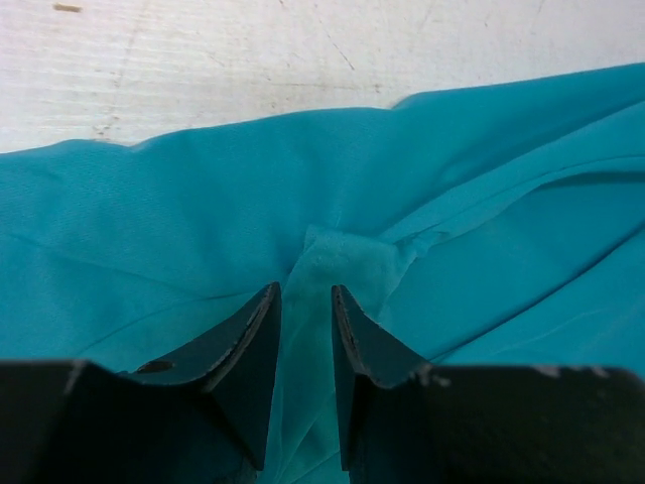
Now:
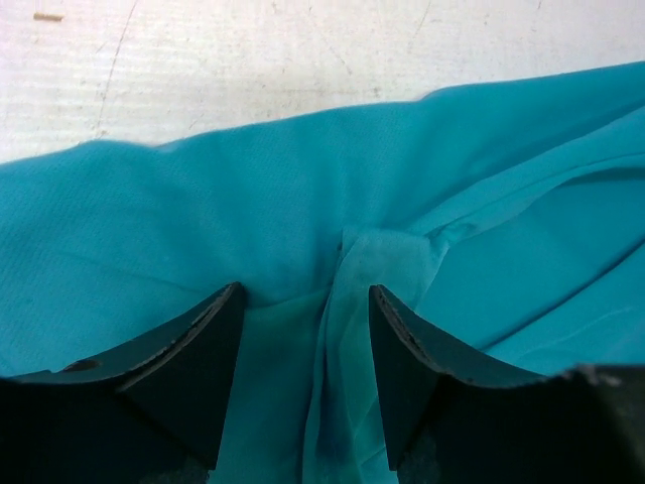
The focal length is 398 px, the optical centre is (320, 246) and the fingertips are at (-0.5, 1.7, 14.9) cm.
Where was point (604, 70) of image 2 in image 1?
[586, 73]
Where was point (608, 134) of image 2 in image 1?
[581, 139]
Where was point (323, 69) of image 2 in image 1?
[326, 64]
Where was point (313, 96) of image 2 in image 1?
[316, 90]
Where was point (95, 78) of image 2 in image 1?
[109, 66]
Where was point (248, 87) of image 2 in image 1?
[253, 80]
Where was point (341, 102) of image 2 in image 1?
[342, 97]
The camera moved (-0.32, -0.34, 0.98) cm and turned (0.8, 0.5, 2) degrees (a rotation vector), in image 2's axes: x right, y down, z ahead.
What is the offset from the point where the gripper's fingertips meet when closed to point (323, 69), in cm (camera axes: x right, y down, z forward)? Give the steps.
In image 1: (326, 64)
Lens distortion: small
Without the rotation = (326, 64) rotated by (-0.8, -0.5, -2) degrees = (316, 71)
Parallax in x = 316 − 323 = -7 px, too small to triangulate
Depth ≈ 19.3 cm
Right of the camera = (x − centre x) × depth ÷ focal length = (323 − 320) × 19.3 ÷ 398 = 0.1 cm
Down from the camera = (y − centre y) × depth ÷ focal length = (69 − 246) × 19.3 ÷ 398 = -8.6 cm
From the fingertips = (right, down, depth) − fingertips = (0.1, -8.6, 19.3) − (-0.5, 1.7, 14.9) = (0.6, -10.3, 4.4) cm
Is that point where the fingertips would close? no
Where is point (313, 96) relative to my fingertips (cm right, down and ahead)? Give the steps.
In image 1: (316, 90)
Lens distortion: small
Without the rotation = (316, 90) rotated by (-0.8, -0.5, -2) degrees = (307, 97)
Parallax in x = 307 − 313 = -6 px, too small to triangulate
Depth ≈ 19.1 cm
Right of the camera = (x − centre x) × depth ÷ focal length = (313 − 320) × 19.1 ÷ 398 = -0.3 cm
Down from the camera = (y − centre y) × depth ÷ focal length = (96 − 246) × 19.1 ÷ 398 = -7.2 cm
From the fingertips = (right, down, depth) − fingertips = (-0.3, -7.2, 19.1) − (-0.5, 1.7, 14.9) = (0.2, -8.9, 4.2) cm
Is that point where the fingertips would close? no
